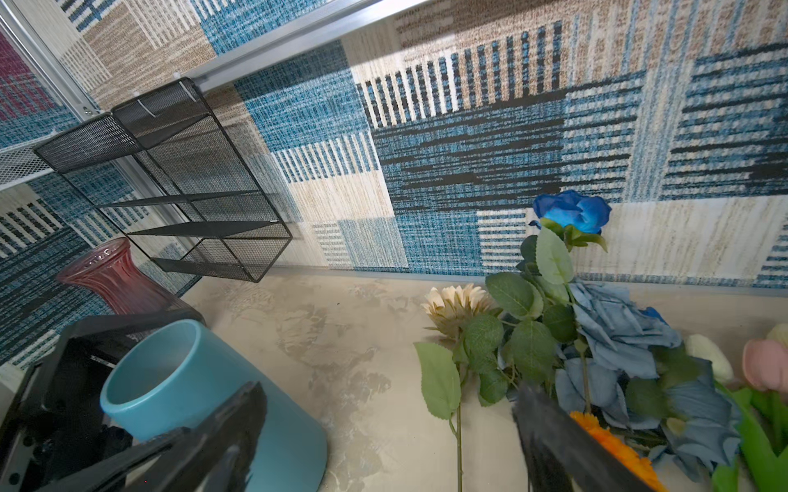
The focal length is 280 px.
Q: Suppose a tracker confused the two and placed the deep-blue rose @ (567, 207) at the blue vase's location. In the image, is its error toward the left or right?
A: Left
Q: A gripper starting at the camera moves straight at a fixed speed. Which of the deep-blue rose @ (567, 207) or the blue vase takes more time to reach?
A: The deep-blue rose
Q: If the deep-blue rose @ (567, 207) were pushed sideways until it fit snugly against the blue vase, which way would it travel in the photo, left or right?
A: Left
Q: If a grayscale depth render shows close things white and distant things black, which would be whiter, the deep-blue rose @ (567, 207) or the blue vase?
A: The blue vase
